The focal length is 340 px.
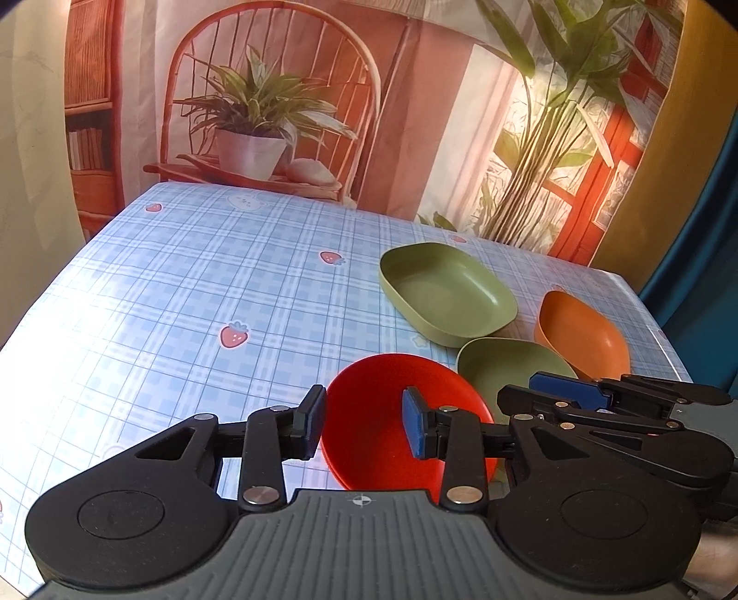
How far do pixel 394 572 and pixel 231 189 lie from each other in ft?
1.800

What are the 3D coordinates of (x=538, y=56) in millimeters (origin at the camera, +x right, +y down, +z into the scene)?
(290, -414, 394)

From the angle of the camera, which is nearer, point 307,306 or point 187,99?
point 307,306

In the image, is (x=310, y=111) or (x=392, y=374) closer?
(x=392, y=374)

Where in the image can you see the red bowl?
[369, 416]

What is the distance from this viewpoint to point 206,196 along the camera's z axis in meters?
0.459

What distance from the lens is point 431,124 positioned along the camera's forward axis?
512 mm

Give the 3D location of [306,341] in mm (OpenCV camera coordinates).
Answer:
(-49, 28, 302)

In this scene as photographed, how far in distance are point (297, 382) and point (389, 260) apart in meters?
0.175

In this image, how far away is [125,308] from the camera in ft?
0.915

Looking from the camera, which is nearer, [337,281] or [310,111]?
[337,281]

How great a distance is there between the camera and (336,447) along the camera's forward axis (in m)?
0.181

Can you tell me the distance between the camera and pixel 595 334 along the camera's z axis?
390mm

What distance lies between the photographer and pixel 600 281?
0.556 m

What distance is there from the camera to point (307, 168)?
58.1cm

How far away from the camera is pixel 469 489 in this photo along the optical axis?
0.060 meters

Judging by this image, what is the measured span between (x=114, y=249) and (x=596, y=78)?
77.7 cm

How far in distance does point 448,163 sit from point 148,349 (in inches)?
21.07
